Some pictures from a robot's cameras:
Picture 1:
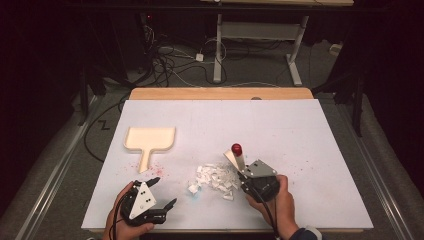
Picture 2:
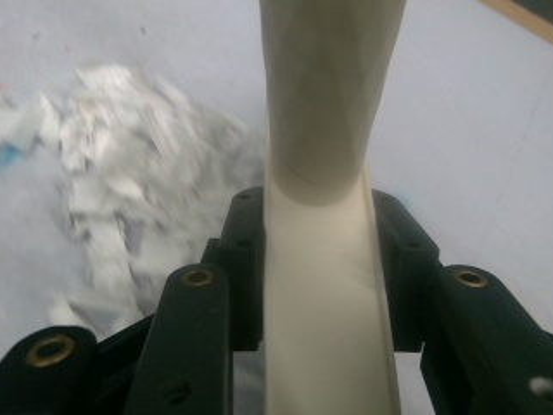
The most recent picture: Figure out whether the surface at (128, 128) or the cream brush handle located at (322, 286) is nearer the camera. cream brush handle located at (322, 286)
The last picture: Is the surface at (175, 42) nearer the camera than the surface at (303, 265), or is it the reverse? surface at (303, 265)
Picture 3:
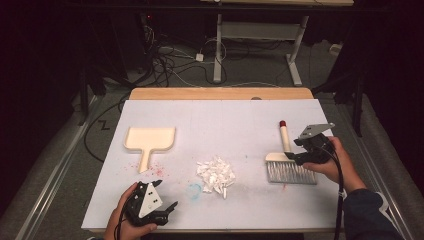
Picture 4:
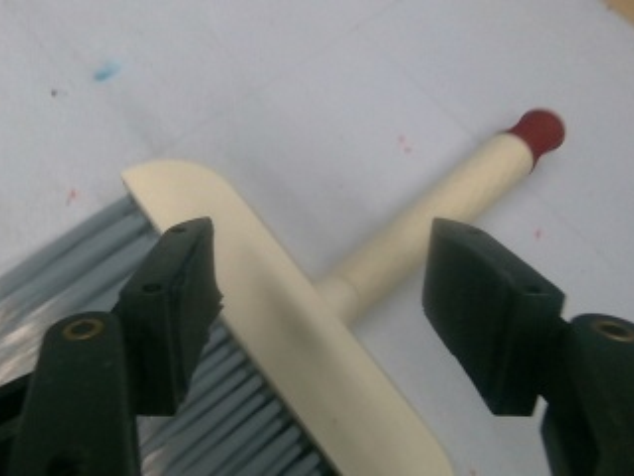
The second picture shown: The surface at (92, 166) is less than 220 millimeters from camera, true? Yep
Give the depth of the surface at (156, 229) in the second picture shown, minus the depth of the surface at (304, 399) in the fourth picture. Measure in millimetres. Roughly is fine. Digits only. 22
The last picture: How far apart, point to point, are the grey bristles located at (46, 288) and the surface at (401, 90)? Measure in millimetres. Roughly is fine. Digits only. 180
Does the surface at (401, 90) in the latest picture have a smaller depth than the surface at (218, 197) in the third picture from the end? Nope
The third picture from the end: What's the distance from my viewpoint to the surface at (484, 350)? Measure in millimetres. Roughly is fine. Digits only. 54
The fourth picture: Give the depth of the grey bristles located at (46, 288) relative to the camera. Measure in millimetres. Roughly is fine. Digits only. 137
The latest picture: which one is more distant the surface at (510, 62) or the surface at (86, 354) surface at (510, 62)
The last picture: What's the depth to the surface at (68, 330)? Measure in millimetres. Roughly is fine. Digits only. 65
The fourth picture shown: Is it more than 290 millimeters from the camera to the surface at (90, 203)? Nope
